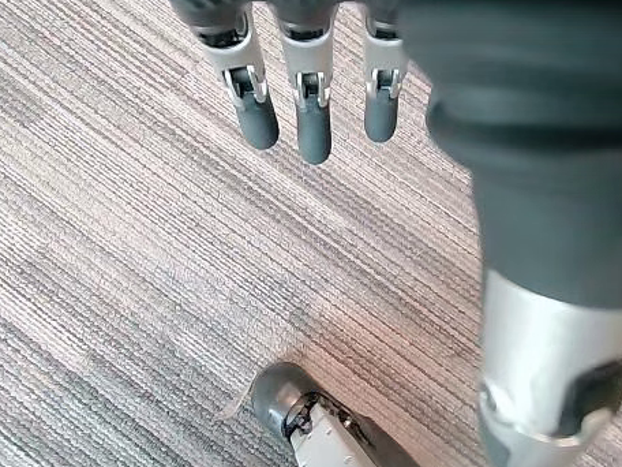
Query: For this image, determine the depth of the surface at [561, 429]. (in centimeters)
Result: Approximately 6.6 cm.
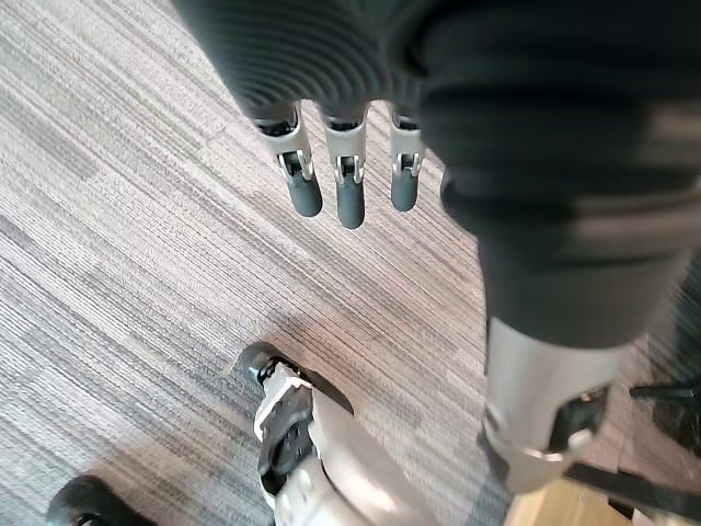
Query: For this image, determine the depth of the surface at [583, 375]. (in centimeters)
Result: Approximately 6.4 cm.
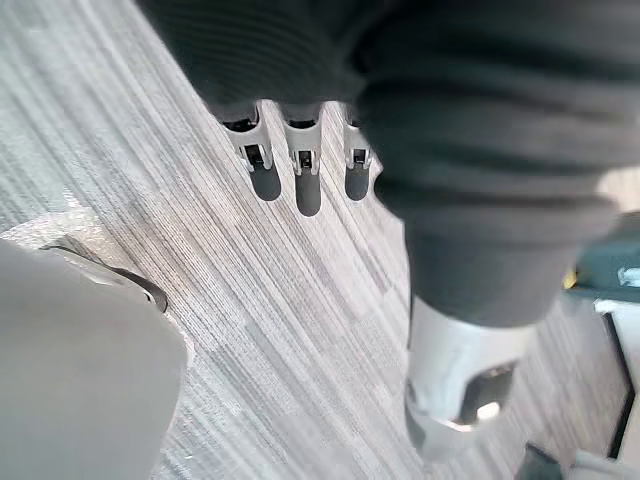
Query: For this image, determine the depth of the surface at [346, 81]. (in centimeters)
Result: Approximately 6.5 cm.
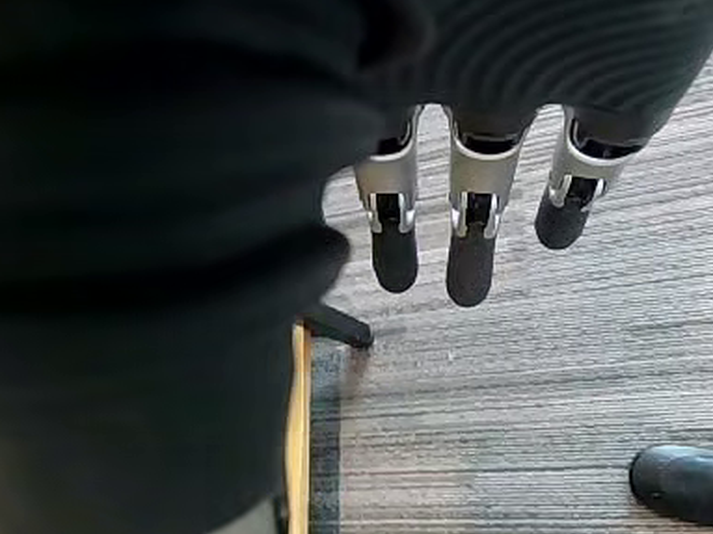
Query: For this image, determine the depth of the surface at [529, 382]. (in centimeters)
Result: Approximately 55.0 cm.
